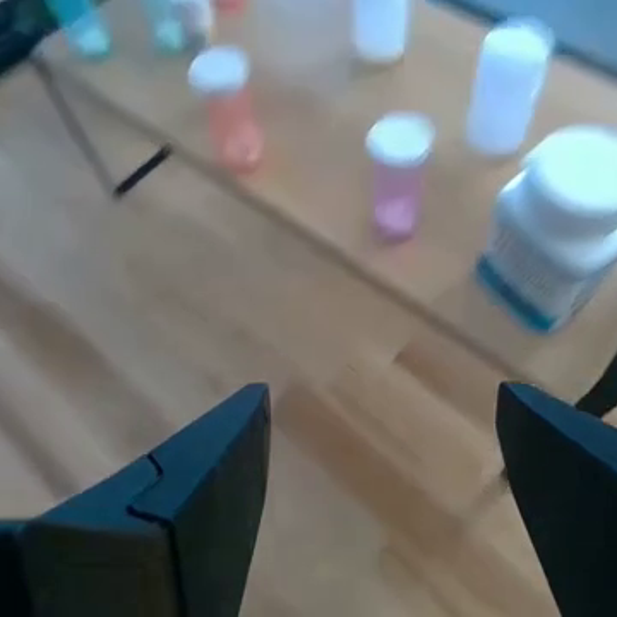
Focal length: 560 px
Operator: Current distance from fingertips to the pink bottle at pixel [403, 134], in metres? Number only.
Robot: 0.155
Operator: What's the horizontal offset of the plain white bottle at pixel [518, 45] from the tool tip in this view, in metres?
Robot: right 0.072
Operator: How far forward until the jaws are level with the plain white bottle at pixel [518, 45], in metres? Number only.
Robot: 0.188
